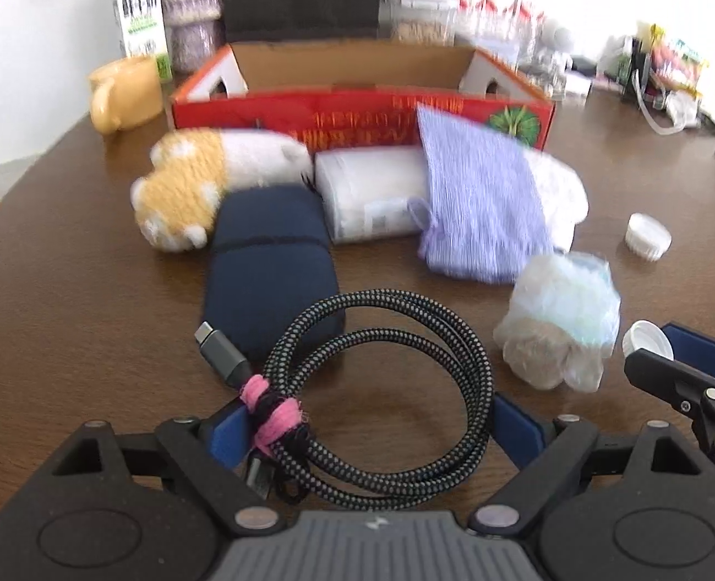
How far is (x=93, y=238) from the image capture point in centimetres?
27.7

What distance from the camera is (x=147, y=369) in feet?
0.650

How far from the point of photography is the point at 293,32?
573 millimetres

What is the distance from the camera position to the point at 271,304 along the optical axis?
199 mm

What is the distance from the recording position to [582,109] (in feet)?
1.739

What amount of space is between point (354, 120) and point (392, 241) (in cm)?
11.3

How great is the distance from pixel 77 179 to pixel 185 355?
0.290 m

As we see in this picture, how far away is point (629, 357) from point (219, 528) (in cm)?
17.6

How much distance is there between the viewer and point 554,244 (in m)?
0.262

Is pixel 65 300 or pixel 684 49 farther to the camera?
pixel 684 49

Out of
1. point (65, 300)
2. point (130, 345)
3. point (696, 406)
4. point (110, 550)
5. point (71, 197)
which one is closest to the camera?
point (110, 550)

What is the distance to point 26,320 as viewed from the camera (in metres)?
0.217

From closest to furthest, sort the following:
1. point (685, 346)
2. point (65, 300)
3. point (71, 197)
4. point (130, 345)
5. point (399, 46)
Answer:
1. point (685, 346)
2. point (130, 345)
3. point (65, 300)
4. point (71, 197)
5. point (399, 46)

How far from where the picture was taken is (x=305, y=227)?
0.240 meters

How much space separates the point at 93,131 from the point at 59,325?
1.173 feet

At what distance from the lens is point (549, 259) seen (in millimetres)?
183

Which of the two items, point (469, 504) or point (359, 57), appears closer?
point (469, 504)

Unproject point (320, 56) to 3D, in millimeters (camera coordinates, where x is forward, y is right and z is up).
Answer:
(462, -50, 296)

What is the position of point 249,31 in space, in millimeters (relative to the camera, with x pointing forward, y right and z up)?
(568, -185, 428)

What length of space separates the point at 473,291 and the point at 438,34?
1.793ft

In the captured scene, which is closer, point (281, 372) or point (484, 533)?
point (484, 533)

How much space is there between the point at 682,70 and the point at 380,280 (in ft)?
3.202

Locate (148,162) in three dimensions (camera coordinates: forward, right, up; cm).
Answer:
(35.8, -20.9, 12.7)
